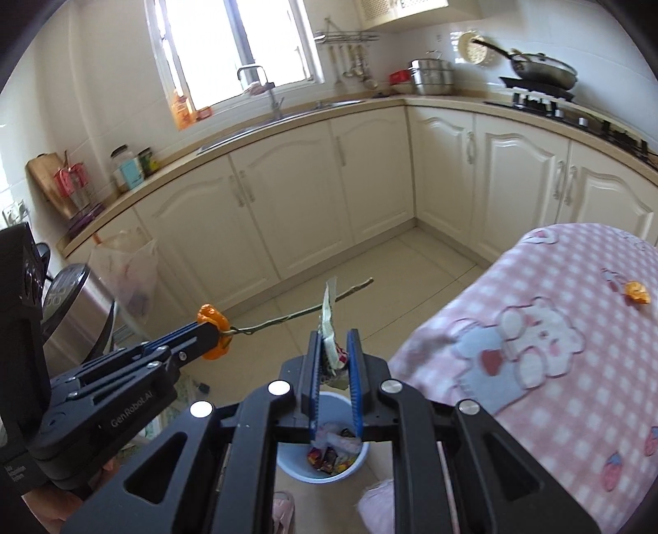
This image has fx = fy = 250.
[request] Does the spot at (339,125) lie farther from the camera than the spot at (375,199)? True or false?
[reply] false
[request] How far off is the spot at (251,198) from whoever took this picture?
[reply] 94.1 cm
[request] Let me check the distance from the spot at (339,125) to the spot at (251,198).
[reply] 47.2 cm
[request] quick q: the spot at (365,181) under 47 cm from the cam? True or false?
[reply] false
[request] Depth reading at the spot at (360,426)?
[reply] 6.5 cm
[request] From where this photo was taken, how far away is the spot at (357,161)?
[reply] 106.0 cm
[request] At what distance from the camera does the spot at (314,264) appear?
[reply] 127.7 cm
